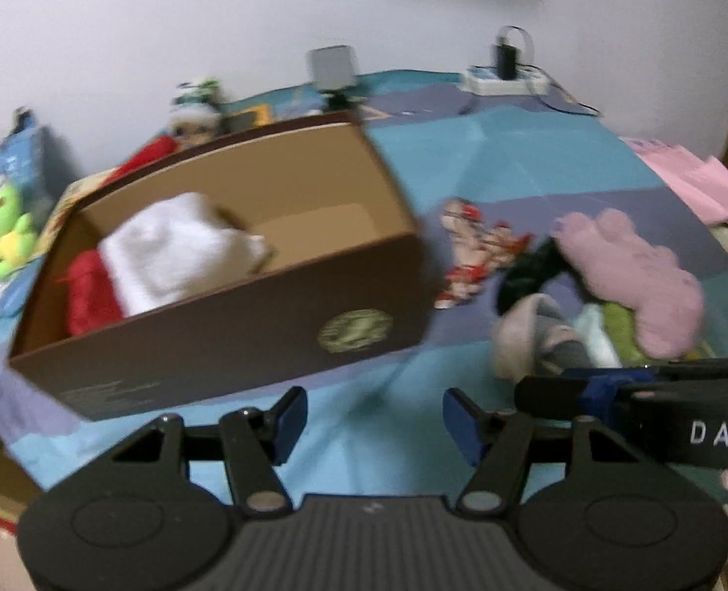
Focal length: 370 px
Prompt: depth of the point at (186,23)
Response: 461 millimeters

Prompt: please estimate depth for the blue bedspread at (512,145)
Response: 446 millimeters

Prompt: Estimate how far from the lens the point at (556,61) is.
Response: 602 millimeters

